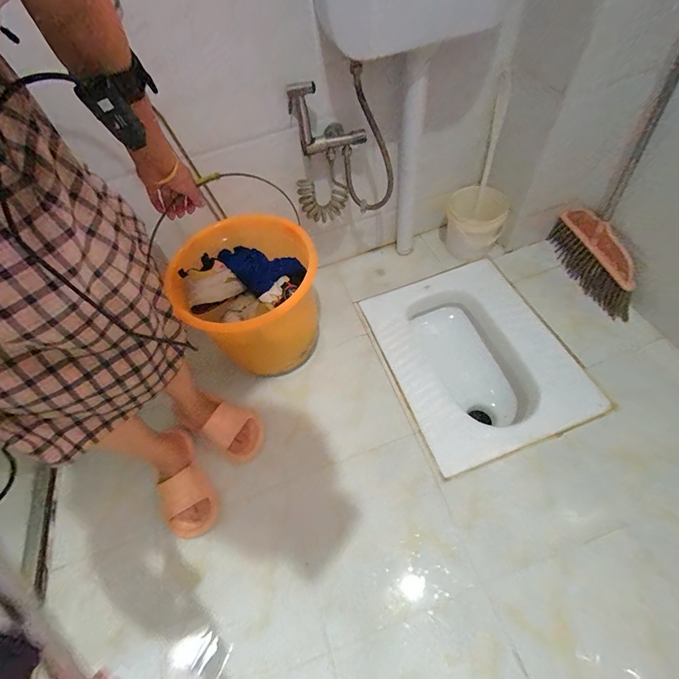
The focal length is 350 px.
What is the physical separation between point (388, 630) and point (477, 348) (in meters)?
0.716

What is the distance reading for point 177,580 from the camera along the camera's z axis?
0.698m

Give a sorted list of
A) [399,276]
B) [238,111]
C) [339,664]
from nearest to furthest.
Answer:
[339,664], [238,111], [399,276]

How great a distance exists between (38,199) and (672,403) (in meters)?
1.271

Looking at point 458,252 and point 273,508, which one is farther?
point 458,252

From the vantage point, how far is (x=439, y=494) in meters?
0.719

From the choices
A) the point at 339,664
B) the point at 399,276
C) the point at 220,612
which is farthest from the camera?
the point at 399,276

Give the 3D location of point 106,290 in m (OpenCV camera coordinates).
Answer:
(-0.321, -0.067, 0.475)

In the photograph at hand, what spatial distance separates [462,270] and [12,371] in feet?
3.473

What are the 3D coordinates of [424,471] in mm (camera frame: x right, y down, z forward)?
(183, 284, 745)

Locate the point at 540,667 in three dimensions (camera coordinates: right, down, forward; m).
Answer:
(0.330, 0.538, 0.566)

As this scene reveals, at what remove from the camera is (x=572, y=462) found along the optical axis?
0.752m

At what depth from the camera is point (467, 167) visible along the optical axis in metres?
1.073

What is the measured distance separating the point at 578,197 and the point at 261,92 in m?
0.867

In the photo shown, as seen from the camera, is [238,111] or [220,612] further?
[238,111]

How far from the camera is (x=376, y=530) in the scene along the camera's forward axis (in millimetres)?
713

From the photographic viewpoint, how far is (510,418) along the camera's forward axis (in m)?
0.955

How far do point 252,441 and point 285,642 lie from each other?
374mm

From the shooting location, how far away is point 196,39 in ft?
2.231

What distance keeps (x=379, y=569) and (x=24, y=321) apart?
70.5 cm

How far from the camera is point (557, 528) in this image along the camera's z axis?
67.6cm

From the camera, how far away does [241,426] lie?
2.640 feet

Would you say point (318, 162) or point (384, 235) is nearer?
point (318, 162)
